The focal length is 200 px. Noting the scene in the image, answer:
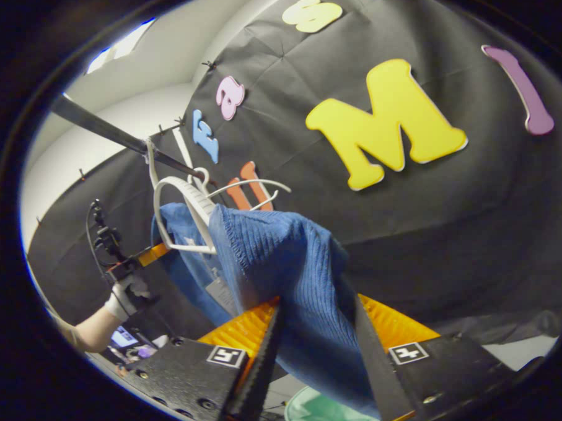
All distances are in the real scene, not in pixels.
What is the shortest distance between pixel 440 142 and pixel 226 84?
81.9cm

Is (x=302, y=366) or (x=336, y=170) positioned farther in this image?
(x=336, y=170)

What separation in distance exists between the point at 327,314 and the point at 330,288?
23 mm

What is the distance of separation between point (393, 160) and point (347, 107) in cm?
19.8

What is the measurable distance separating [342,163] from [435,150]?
258 mm

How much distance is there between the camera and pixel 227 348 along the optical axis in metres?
0.068

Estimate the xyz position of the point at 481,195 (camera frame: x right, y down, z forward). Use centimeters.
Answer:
(46.6, -5.2, 28.2)

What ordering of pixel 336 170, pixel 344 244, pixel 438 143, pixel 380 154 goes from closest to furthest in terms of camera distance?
pixel 438 143
pixel 380 154
pixel 336 170
pixel 344 244

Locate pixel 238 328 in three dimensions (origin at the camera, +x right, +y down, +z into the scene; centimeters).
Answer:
(-2.9, 7.8, 9.7)

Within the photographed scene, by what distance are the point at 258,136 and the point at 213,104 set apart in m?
0.348

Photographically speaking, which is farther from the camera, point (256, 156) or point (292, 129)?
point (256, 156)

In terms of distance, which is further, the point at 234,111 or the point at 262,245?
the point at 234,111

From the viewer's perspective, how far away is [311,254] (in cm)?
13.1

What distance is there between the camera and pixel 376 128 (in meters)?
0.407

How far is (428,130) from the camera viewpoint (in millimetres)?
321

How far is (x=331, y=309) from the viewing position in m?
0.115

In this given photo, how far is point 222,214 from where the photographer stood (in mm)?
128

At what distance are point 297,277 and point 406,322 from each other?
83 millimetres

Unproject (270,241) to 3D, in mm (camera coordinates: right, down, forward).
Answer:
(-7, 22, 127)

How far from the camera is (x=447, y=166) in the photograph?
32.5 cm

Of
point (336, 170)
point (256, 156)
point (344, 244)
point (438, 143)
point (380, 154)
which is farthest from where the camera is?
point (256, 156)

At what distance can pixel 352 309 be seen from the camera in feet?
0.413

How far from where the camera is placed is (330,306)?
116 mm
